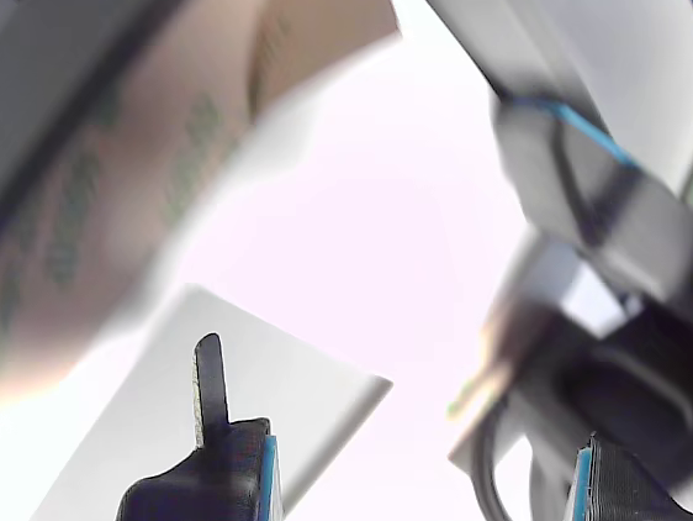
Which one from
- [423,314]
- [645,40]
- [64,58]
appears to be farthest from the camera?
[645,40]

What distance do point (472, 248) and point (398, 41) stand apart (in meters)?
0.067

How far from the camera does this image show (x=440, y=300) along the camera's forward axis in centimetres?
20.2

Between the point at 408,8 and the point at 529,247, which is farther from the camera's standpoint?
the point at 529,247

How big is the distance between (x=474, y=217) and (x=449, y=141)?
26 millimetres

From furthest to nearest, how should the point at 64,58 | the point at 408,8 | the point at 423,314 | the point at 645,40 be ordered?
the point at 645,40
the point at 423,314
the point at 408,8
the point at 64,58

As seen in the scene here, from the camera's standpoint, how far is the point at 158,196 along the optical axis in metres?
0.132

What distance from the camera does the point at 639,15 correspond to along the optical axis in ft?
1.314

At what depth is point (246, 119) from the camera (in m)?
0.136

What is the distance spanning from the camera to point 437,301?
20.1 cm

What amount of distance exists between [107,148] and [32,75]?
2.3 cm

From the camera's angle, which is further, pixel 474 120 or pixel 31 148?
pixel 474 120

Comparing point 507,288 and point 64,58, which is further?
point 507,288

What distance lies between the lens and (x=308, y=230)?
0.160 meters

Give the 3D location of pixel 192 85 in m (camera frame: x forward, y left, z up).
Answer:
(0.125, 0.023, 0.026)

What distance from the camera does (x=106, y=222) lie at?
5.02 inches

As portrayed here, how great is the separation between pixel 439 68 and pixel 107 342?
80 millimetres

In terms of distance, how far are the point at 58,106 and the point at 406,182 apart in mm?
90

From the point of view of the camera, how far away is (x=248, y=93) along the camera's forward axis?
0.436 feet

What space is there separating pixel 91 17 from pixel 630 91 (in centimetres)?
39.1

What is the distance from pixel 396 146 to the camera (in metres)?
0.165

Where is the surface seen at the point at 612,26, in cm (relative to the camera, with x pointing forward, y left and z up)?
(38.8, -13.2, 11.7)

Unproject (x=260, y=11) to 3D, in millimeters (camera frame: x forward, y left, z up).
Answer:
(125, 13, 38)
